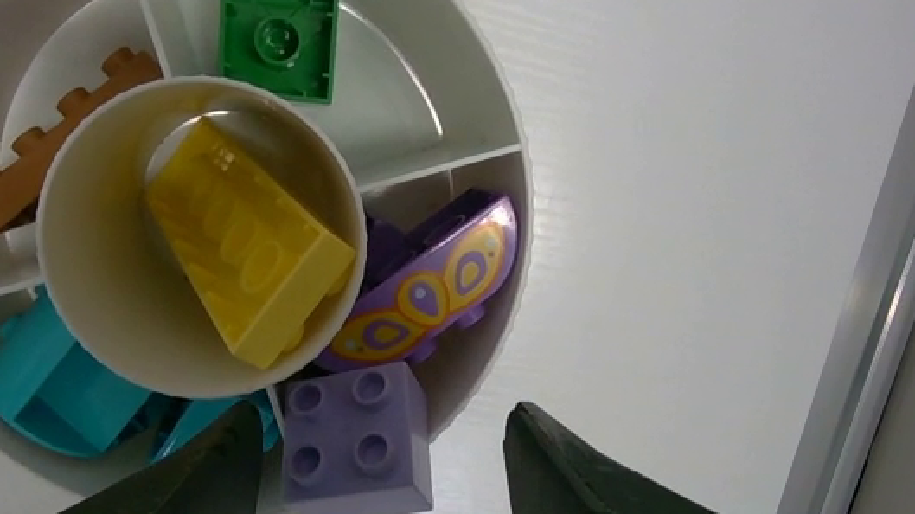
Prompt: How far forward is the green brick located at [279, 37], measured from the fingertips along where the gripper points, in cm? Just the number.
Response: 9.8

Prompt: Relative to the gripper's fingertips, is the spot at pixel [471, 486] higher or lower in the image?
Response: lower

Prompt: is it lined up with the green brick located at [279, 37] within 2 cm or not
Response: no

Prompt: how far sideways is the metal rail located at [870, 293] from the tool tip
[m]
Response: 0.222 right

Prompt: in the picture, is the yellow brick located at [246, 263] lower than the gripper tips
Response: no

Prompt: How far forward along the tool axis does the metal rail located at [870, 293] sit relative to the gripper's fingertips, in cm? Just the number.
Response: 12.8

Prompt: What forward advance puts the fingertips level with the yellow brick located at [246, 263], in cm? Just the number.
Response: 2.5

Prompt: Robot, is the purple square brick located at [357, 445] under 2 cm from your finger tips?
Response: yes

